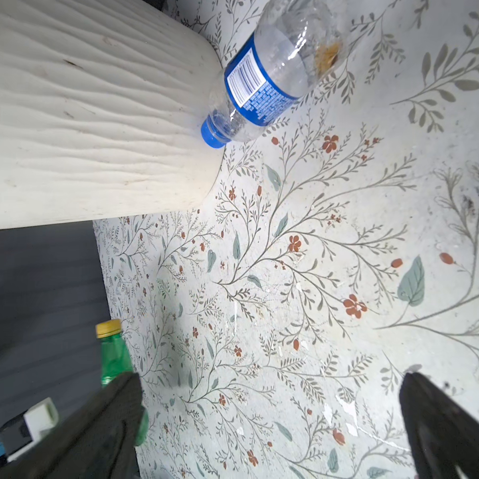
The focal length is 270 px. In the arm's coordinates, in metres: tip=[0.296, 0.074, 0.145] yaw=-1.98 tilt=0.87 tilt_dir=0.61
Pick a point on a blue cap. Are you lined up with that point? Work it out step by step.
Blue cap: pixel (217, 143)
Where the gripper would land if it went straight down: (404, 301)
Error right in the image ≈ -0.173 m
Error up in the image ≈ 0.127 m
Image right, in the arm's axes = (cos(yaw), sin(yaw)) = (cos(-1.98), sin(-1.98)) = (-0.398, -0.917)
Image up, in the arm's axes = (-sin(yaw), cos(yaw)) = (0.917, -0.398)
Move = error right × image right + error up × image up = -0.173 × (-0.398, -0.917) + 0.127 × (0.917, -0.398) = (0.185, 0.108) m
New position = tip + move = (0.296, 0.074) + (0.185, 0.108) = (0.481, 0.182) m
Length of the move = √(0.185² + 0.108²) = 0.214 m
Lined up (within 0.02 m)? 0.214 ≥ 0.02, so no
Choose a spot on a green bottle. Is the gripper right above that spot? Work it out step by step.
Green bottle: pixel (107, 336)
Where the gripper would land if it went straight down: (404, 301)
Error right in the image ≈ -0.364 m
Error up in the image ≈ -0.101 m
Image right, in the arm's axes = (cos(yaw), sin(yaw)) = (cos(-1.98), sin(-1.98)) = (-0.398, -0.917)
Image up, in the arm's axes = (-sin(yaw), cos(yaw)) = (0.917, -0.398)
Move = error right × image right + error up × image up = -0.364 × (-0.398, -0.917) + (-0.101) × (0.917, -0.398) = (0.052, 0.374) m
New position = tip + move = (0.296, 0.074) + (0.052, 0.374) = (0.348, 0.448) m
Length of the move = √(0.052² + 0.374²) = 0.378 m
Lined up (within 0.02 m)? 0.378 ≥ 0.02, so no
